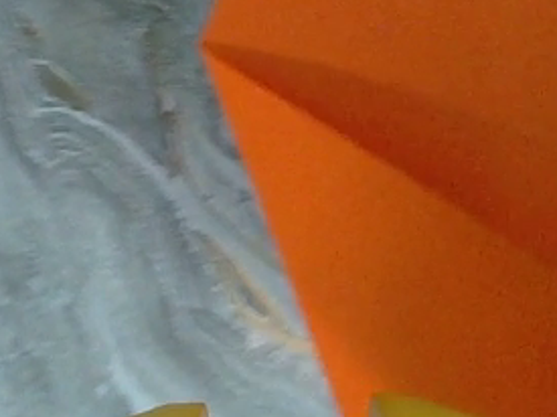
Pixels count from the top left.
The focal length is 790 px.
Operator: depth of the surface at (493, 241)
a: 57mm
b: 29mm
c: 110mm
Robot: c
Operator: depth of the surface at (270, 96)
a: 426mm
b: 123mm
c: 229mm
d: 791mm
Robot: b
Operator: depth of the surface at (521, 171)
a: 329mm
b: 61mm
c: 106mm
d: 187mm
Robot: c
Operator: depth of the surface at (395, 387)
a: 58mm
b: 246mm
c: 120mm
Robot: c
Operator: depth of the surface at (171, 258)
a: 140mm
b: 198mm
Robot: a
